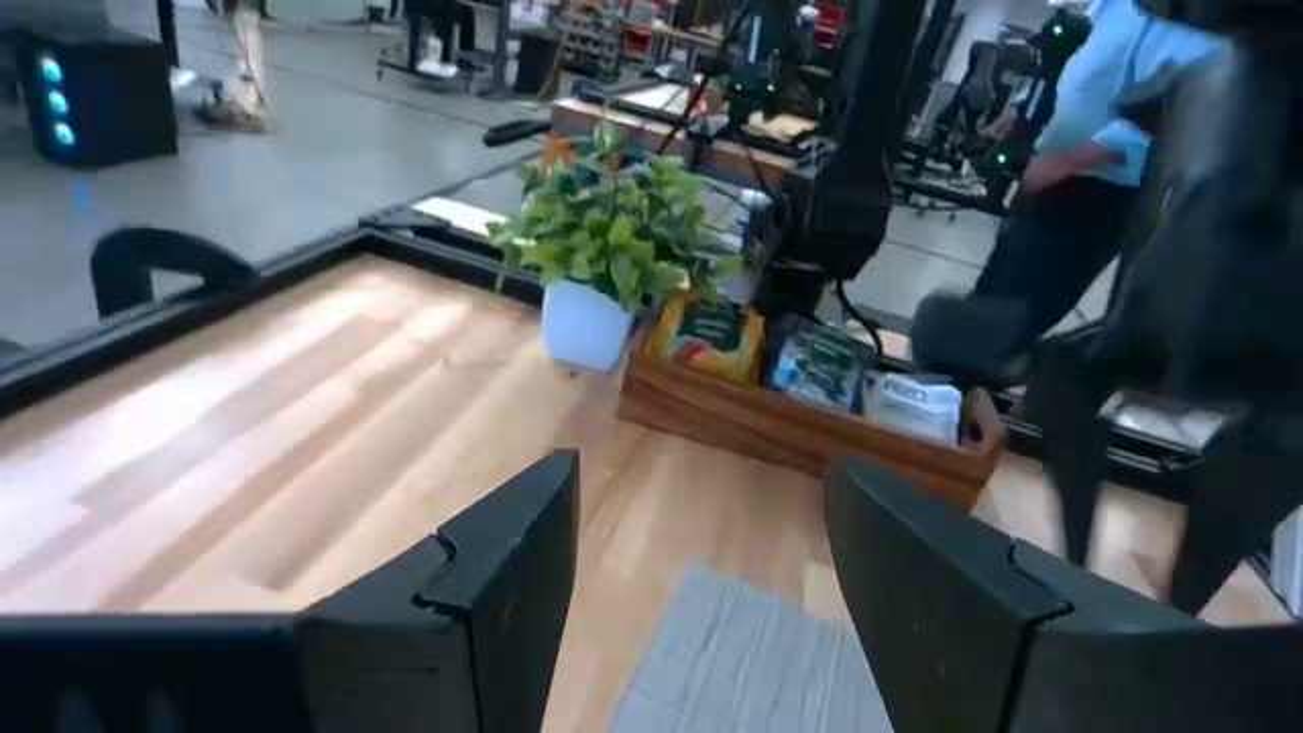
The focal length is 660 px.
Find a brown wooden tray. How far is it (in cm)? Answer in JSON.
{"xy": [740, 418], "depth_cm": 42.8}
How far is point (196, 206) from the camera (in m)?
2.679
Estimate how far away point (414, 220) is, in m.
0.622
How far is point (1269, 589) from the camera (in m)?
0.433
